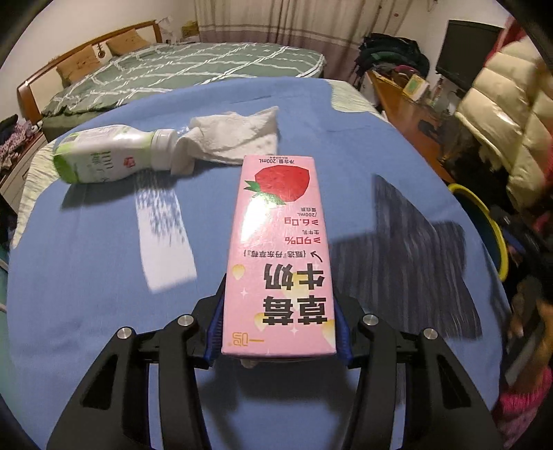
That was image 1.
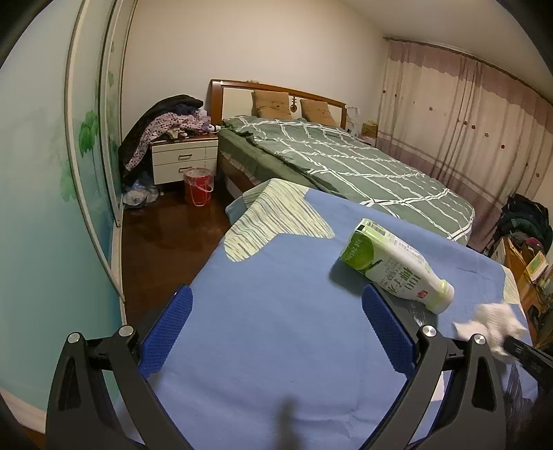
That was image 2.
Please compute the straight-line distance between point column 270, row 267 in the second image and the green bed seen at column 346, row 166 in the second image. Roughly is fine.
1265 mm.
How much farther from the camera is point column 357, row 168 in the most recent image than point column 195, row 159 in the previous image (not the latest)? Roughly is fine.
1159 mm.
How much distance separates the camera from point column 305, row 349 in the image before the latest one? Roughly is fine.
74 mm.
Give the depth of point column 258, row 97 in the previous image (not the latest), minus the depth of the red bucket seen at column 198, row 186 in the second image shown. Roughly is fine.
-1360 mm.
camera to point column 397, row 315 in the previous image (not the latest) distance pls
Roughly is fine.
128 mm.
